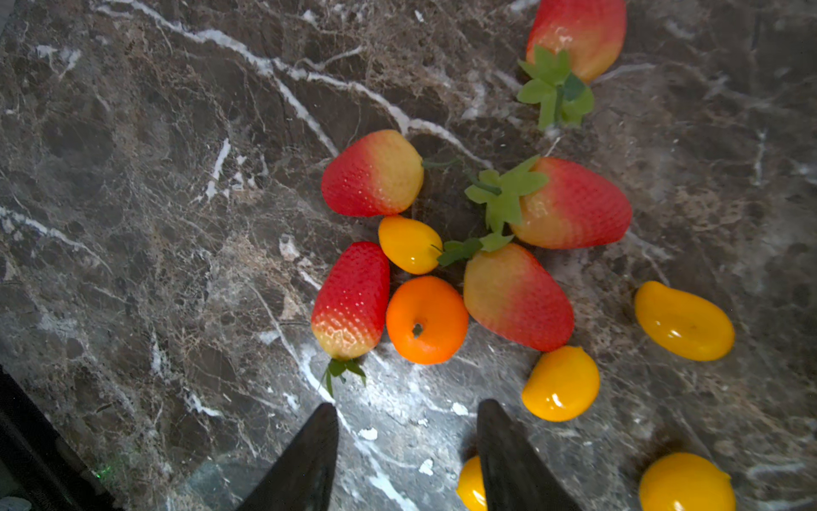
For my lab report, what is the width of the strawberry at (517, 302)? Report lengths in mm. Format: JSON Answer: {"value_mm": 37}
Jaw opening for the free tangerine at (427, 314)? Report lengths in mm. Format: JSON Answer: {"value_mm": 41}
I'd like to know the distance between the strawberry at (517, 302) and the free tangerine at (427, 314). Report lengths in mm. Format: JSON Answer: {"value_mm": 42}
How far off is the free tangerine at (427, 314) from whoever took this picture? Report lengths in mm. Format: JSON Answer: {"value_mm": 139}
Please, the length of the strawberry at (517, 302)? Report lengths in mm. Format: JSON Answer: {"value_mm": 59}
